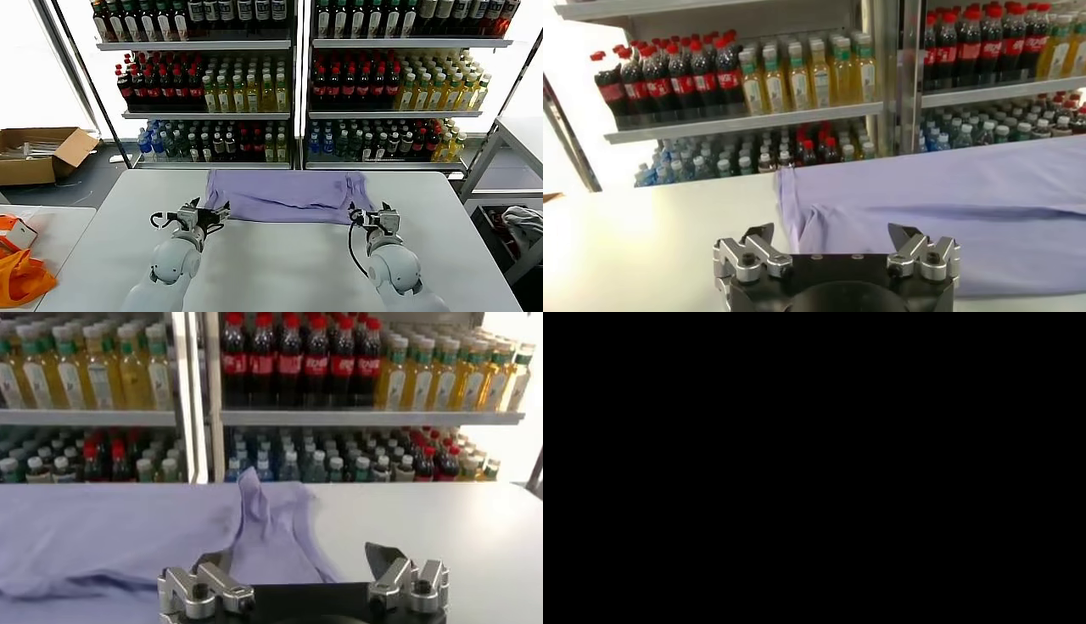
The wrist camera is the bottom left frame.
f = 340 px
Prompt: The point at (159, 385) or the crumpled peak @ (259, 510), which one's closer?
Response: the crumpled peak @ (259, 510)

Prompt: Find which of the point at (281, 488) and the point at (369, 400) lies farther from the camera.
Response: the point at (369, 400)

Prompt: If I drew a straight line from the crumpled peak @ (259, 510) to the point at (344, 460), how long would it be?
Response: 753 millimetres

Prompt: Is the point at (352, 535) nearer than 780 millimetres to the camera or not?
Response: yes

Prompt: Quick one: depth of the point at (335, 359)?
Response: 882 millimetres

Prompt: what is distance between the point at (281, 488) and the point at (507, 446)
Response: 1190 millimetres

